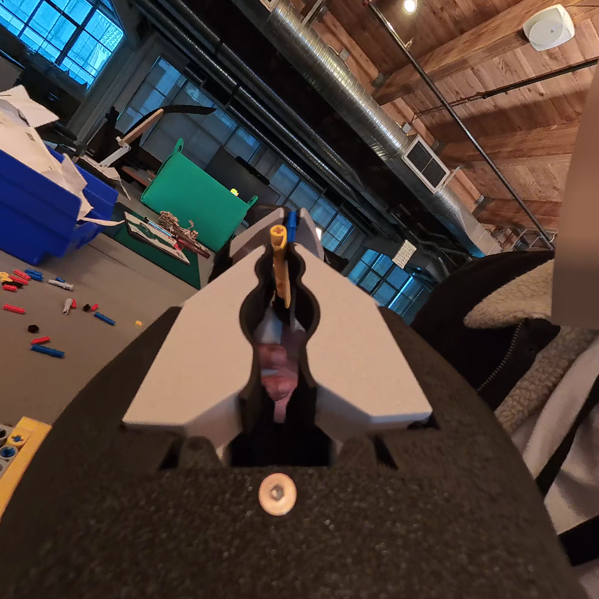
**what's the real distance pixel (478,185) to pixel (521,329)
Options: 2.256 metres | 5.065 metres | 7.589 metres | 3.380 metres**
5.065 metres

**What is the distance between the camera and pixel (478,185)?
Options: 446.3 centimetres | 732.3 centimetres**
446.3 centimetres

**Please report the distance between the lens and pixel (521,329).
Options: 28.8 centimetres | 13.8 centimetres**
28.8 centimetres

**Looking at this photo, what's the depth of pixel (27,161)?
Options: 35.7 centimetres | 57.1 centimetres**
35.7 centimetres

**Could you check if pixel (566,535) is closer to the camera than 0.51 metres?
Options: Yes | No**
Yes

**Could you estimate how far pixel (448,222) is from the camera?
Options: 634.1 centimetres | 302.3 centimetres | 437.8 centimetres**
437.8 centimetres

